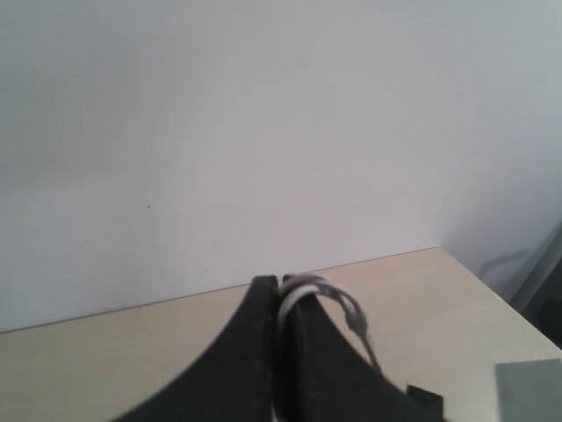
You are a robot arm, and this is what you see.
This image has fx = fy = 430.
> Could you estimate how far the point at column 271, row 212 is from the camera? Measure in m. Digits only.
0.619
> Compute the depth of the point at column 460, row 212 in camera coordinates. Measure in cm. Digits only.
88.1
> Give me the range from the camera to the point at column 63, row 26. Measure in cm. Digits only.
36.9
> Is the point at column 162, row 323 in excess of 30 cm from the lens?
yes
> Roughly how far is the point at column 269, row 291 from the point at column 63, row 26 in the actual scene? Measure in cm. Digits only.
36.0
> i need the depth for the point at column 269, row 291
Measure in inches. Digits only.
4.1
